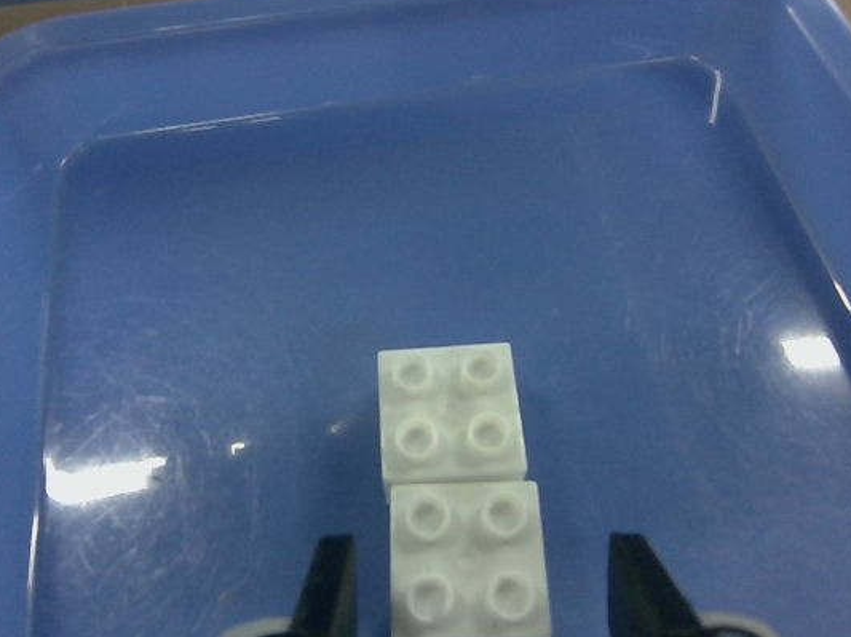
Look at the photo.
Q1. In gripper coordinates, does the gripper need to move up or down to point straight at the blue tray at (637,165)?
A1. up

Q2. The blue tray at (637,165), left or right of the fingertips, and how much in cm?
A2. 5.4 right

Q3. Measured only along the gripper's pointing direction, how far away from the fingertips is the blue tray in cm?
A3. 8.2

